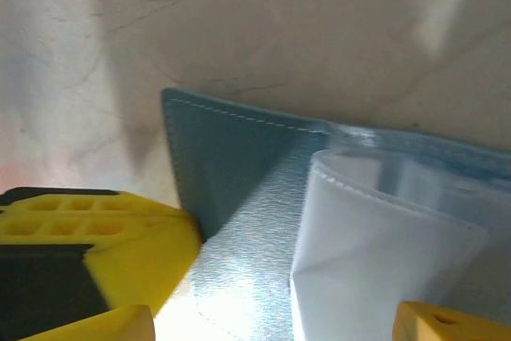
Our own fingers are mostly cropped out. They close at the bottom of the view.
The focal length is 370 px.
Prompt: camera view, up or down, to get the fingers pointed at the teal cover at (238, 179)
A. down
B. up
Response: B

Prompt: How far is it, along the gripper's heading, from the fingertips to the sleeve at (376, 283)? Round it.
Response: 1 cm

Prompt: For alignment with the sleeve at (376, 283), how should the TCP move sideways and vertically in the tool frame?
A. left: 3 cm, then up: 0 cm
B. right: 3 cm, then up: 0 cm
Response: B

